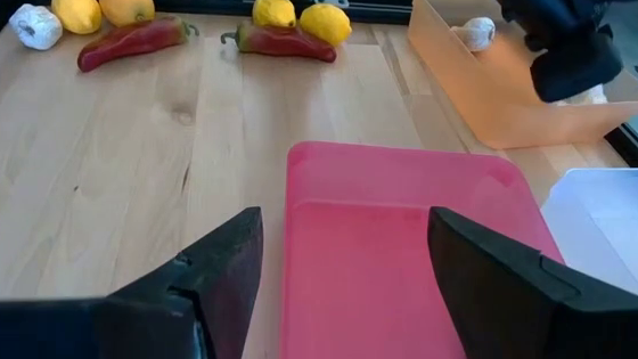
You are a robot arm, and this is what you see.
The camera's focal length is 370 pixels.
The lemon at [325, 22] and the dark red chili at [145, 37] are 21.5 cm apart.
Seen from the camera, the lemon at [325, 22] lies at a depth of 46.7 cm.
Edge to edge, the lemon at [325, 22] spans 6.4 cm.
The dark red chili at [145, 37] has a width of 3.5 cm.
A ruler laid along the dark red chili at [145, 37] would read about 12.7 cm.
